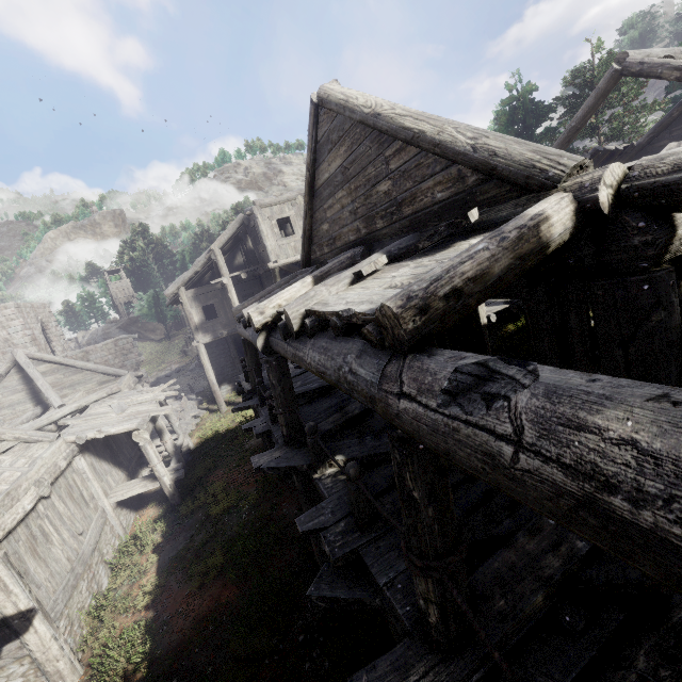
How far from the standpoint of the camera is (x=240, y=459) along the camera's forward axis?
1448 centimetres

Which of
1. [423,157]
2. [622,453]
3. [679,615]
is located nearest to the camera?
[622,453]

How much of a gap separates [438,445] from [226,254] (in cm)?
2293

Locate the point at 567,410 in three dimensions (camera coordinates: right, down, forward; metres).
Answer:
(0.82, 0.25, 1.23)

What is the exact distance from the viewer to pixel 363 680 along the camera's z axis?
104 inches

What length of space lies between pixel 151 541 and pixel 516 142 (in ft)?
47.9

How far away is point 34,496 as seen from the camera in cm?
938

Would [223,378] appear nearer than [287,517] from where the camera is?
No

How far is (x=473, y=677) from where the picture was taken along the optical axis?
2.46m

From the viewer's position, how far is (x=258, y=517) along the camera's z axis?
10.1 meters

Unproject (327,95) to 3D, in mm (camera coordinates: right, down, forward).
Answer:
(-237, -4364, 6059)

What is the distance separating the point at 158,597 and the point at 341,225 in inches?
427

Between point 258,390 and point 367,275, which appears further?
point 258,390

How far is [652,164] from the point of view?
8.57 ft

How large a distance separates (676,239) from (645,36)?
11493 cm

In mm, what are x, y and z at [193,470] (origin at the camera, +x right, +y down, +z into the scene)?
(-6726, 5900, 15539)

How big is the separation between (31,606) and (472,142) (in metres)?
12.5

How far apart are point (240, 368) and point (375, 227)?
750 inches

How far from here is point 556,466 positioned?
3.90 feet

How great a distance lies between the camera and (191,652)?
7.19 meters

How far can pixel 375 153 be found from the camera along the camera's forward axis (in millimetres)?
5465

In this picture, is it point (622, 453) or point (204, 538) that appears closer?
point (622, 453)

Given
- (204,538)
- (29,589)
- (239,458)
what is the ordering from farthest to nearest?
(239,458) > (204,538) > (29,589)
